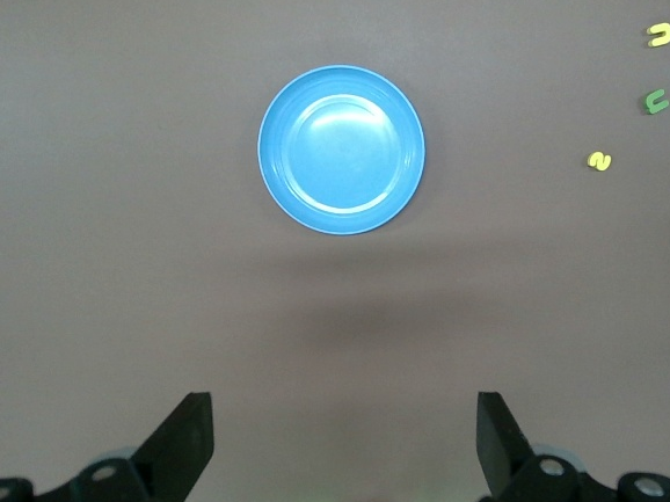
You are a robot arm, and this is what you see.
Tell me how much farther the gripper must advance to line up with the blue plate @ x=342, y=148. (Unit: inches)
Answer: 16 inches in the pointing direction.
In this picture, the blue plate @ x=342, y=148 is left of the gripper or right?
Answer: Left.
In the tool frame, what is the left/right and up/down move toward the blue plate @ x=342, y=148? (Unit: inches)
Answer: You'd move 1 inch to the left and 5 inches up.
